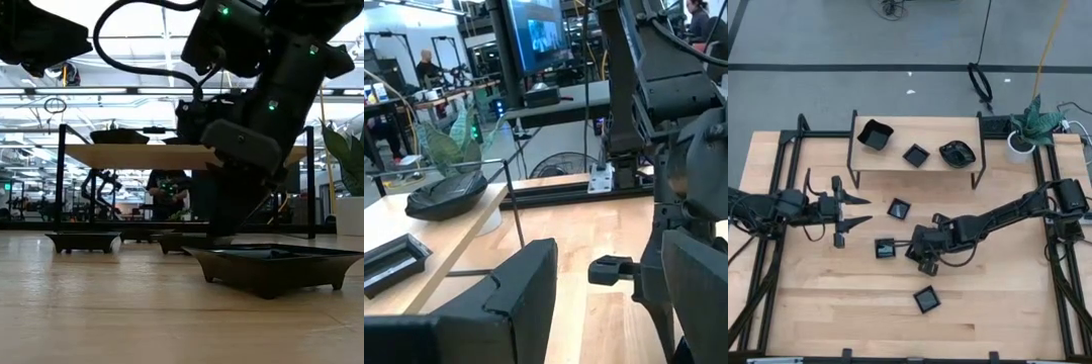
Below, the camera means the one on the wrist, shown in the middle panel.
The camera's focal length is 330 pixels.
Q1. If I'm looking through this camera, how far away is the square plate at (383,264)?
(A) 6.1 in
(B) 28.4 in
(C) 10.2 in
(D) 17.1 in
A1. C

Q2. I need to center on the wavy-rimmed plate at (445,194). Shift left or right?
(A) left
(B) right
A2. A

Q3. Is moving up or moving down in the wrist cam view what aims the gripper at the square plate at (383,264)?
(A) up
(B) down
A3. B

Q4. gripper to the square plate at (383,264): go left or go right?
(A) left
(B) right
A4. A

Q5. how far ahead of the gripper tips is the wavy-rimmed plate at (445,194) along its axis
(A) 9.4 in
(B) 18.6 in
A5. A

